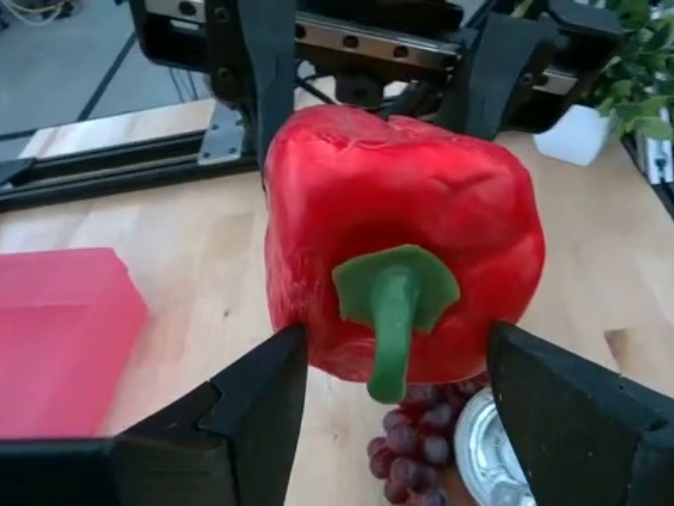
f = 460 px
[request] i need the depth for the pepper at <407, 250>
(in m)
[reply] I'd say 0.099 meters.
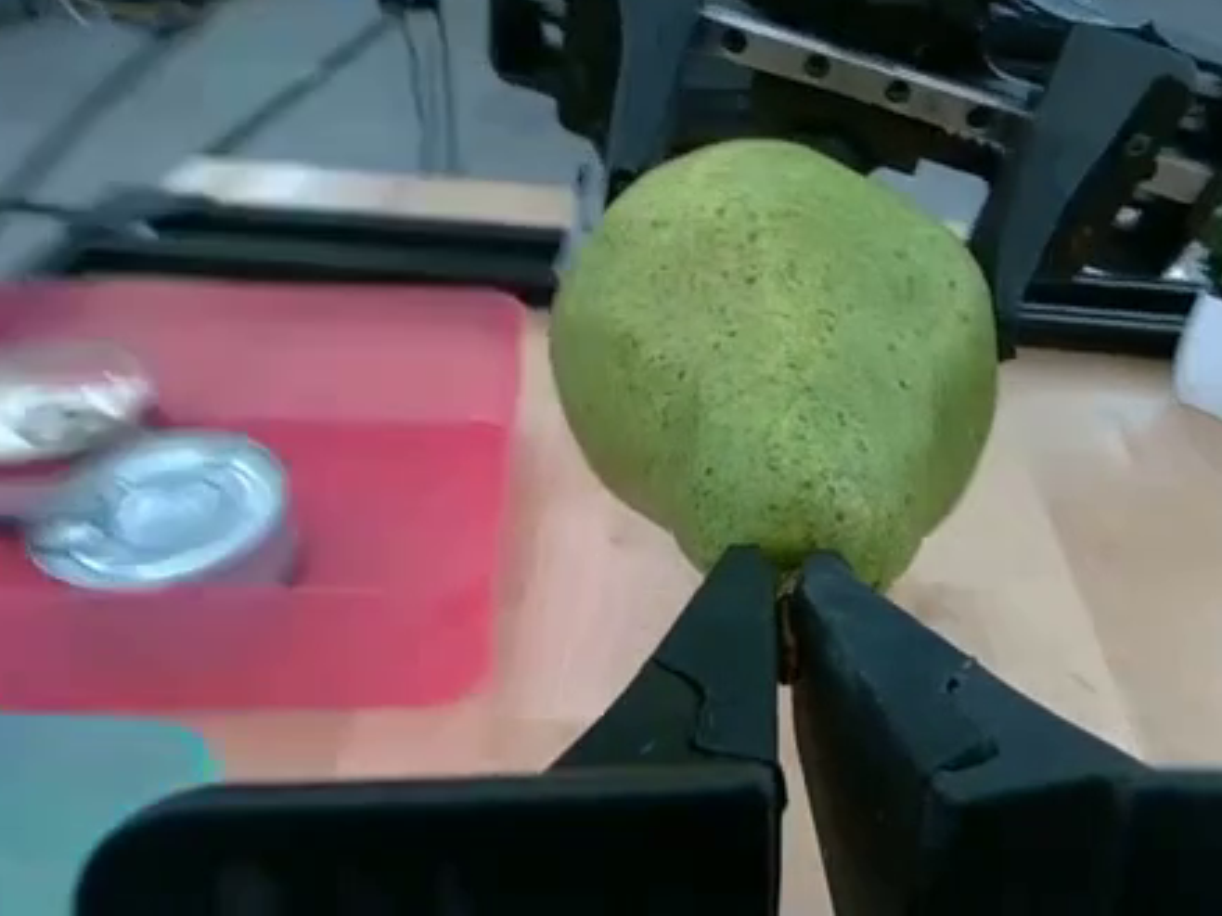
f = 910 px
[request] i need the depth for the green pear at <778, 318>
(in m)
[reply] I'd say 0.126 meters.
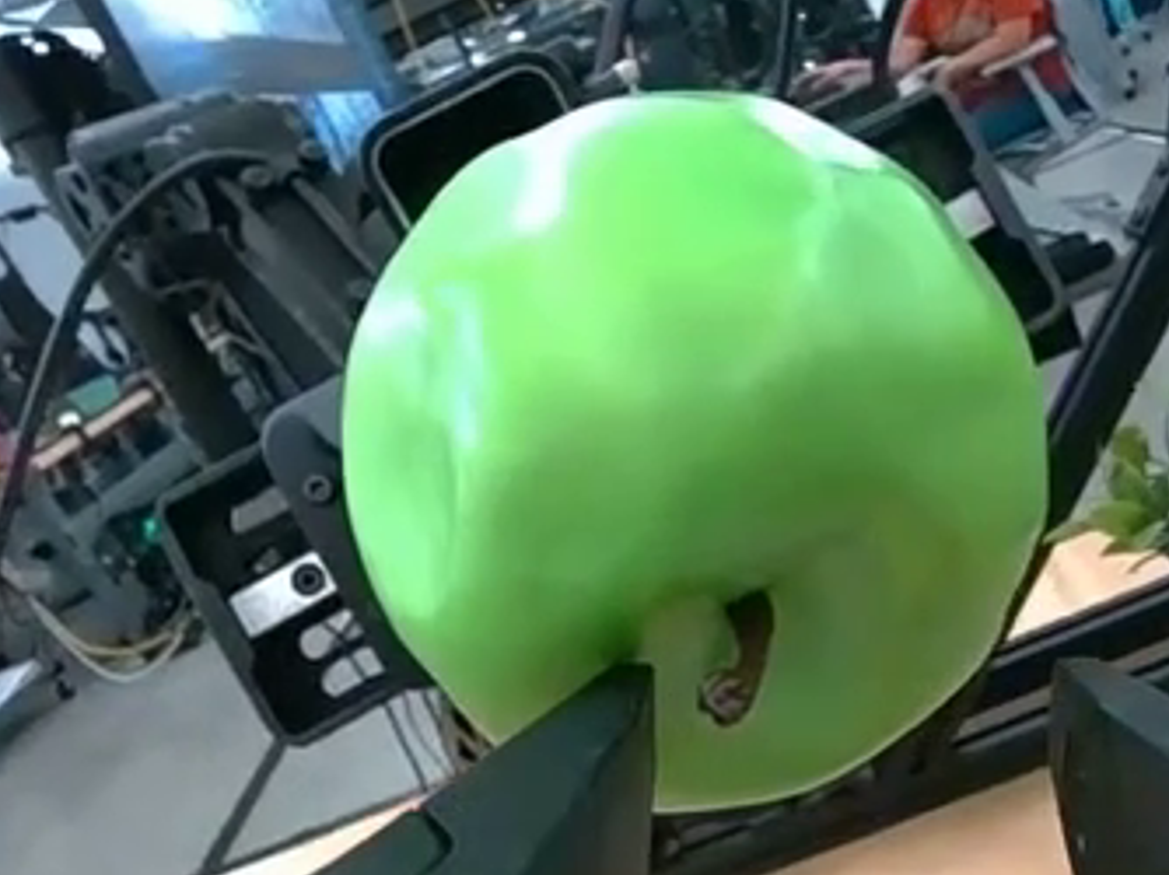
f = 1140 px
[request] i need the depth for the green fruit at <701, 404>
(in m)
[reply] I'd say 0.096 meters.
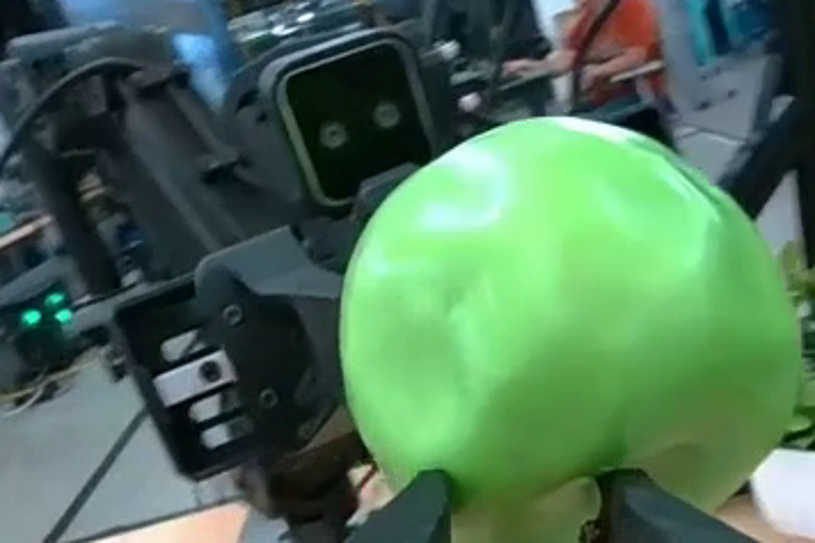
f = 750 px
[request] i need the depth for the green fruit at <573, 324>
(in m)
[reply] I'd say 0.096 meters.
